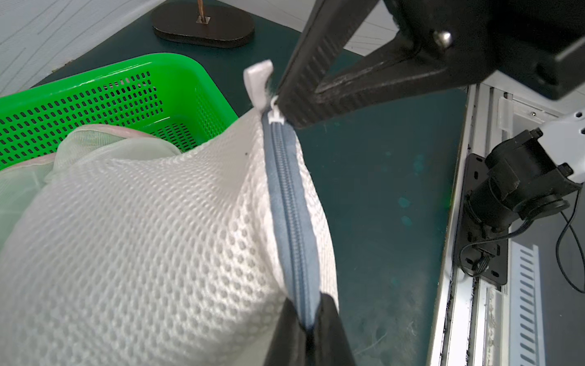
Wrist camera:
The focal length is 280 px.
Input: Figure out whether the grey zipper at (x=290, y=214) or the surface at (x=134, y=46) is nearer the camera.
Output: the grey zipper at (x=290, y=214)
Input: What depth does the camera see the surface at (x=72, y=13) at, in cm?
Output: 51.6 centimetres
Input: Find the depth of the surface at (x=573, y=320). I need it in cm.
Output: 35.7 centimetres
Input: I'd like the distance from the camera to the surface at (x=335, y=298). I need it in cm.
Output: 10.2 centimetres
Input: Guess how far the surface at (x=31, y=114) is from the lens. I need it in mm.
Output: 366 millimetres
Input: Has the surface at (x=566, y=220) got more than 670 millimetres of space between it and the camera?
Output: no
